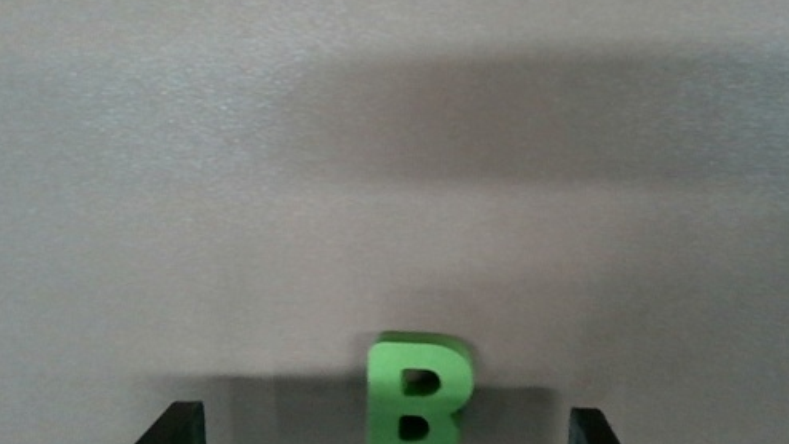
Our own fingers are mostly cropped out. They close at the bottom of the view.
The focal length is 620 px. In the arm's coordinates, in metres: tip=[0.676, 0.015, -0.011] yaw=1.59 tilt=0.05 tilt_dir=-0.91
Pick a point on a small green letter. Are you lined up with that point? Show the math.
Small green letter: pixel (419, 372)
Going straight down, the gripper lands at: (387, 437)
Offset right in the picture ≈ 0.009 m
Offset up in the picture ≈ 0.022 m
Picture right, in the arm's axes = (cos(yaw), sin(yaw)) = (cos(1.59), sin(1.59)) = (-0.019, 1.000)
Picture up, in the arm's axes = (-sin(yaw), cos(yaw)) = (-1.000, -0.019)
Move = offset right × picture right + offset up × picture up = 0.009 × (-0.019, 1.000) + 0.022 × (-1.000, -0.019) = (-0.022, 0.009) m
New position = tip + move = (0.676, 0.015) + (-0.022, 0.009) = (0.654, 0.024) m
Length of the move = √((-0.022)² + 0.009²) = 0.024 m
Lined up (within 0.02 m)? 0.024 ≥ 0.02, so no
